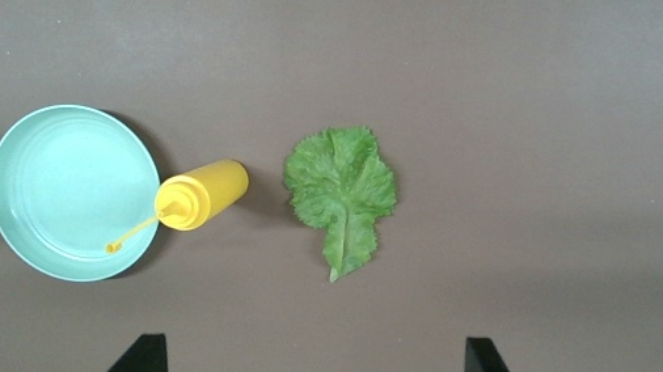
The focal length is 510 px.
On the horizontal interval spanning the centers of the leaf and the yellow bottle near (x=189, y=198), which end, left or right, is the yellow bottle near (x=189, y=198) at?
left
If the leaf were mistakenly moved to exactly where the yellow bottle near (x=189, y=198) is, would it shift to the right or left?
left
